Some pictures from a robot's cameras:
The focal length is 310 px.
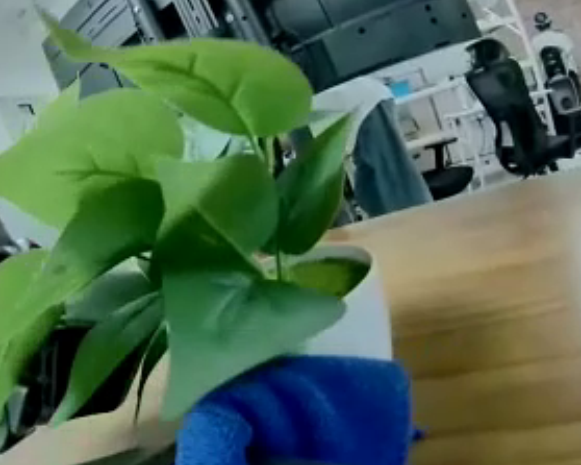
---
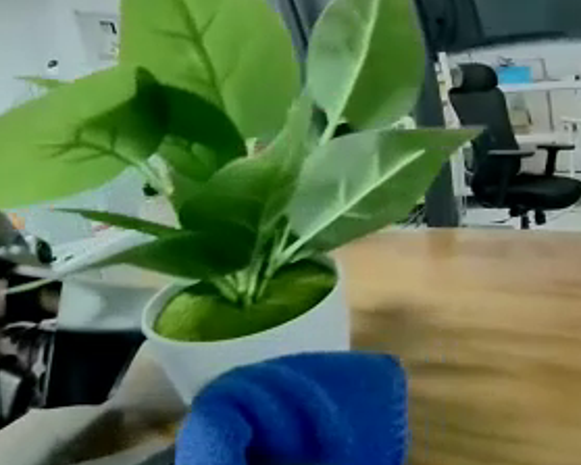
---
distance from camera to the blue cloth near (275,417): 91 mm
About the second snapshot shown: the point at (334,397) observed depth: 100 mm
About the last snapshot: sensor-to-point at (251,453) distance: 83 mm
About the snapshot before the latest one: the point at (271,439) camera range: 89 mm
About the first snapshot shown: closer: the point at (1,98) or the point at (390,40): the point at (390,40)
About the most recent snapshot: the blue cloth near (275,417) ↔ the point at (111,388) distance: 136 mm
